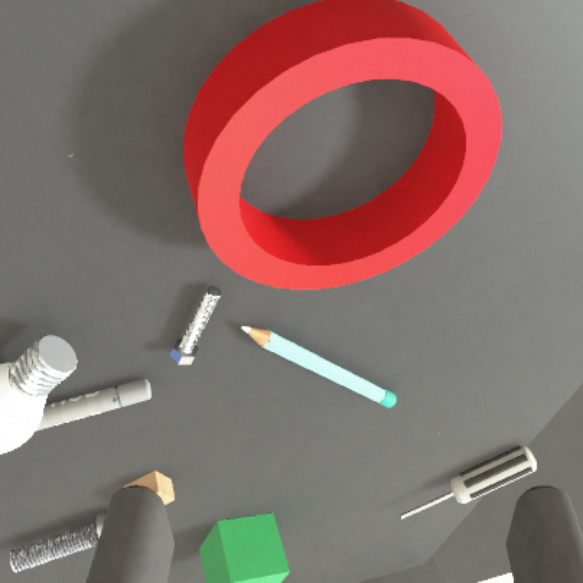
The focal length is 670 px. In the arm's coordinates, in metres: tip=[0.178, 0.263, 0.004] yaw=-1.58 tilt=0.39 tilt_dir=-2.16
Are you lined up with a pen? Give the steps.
Pen: at (49, 417)
Going straight down, the gripper lands at: (219, 166)
Offset right in the picture ~ -0.085 m
Offset up in the picture ~ -0.127 m
Picture right, in the arm's axes = (cos(yaw), sin(yaw)) = (cos(-1.58), sin(-1.58)) = (-0.009, -1.000)
Picture up, in the arm's axes = (-sin(yaw), cos(yaw)) = (1.000, -0.009)
Move = offset right * picture right + offset up * picture up = -0.085 * (-0.009, -1.000) + (-0.127) * (1.000, -0.009) = (-0.126, 0.086) m
New position = tip + move = (0.178, 0.263) + (-0.126, 0.086) = (0.052, 0.349) m
Distance to move = sqrt((-0.126)**2 + 0.086**2) = 0.153 m
Lined up (within 0.02 m)? 0.153 >= 0.02, so no
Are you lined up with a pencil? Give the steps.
Pencil: at (321, 365)
Going straight down, the gripper lands at: (219, 166)
Offset right in the picture ~ 0.032 m
Offset up in the picture ~ -0.149 m
Picture right, in the arm's axes = (cos(yaw), sin(yaw)) = (cos(-1.58), sin(-1.58)) = (-0.009, -1.000)
Picture up, in the arm's axes = (-sin(yaw), cos(yaw)) = (1.000, -0.009)
Move = offset right * picture right + offset up * picture up = 0.032 * (-0.009, -1.000) + (-0.149) * (1.000, -0.009) = (-0.149, -0.031) m
New position = tip + move = (0.178, 0.263) + (-0.149, -0.031) = (0.029, 0.232) m
Distance to move = sqrt((-0.149)**2 + (-0.031)**2) = 0.152 m
Lined up (within 0.02 m)? 0.152 >= 0.02, so no
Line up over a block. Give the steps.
Block: at (158, 485)
Going straight down, the gripper lands at: (219, 166)
Offset right in the picture ~ -0.058 m
Offset up in the picture ~ -0.216 m
Picture right, in the arm's axes = (cos(yaw), sin(yaw)) = (cos(-1.58), sin(-1.58)) = (-0.009, -1.000)
Picture up, in the arm's axes = (-sin(yaw), cos(yaw)) = (1.000, -0.009)
Move = offset right * picture right + offset up * picture up = -0.058 * (-0.009, -1.000) + (-0.216) * (1.000, -0.009) = (-0.215, 0.060) m
New position = tip + move = (0.178, 0.263) + (-0.215, 0.060) = (-0.037, 0.323) m
Distance to move = sqrt((-0.215)**2 + 0.060**2) = 0.223 m
Lined up to begin with (within 0.02 m)? 0.223 >= 0.02, so no
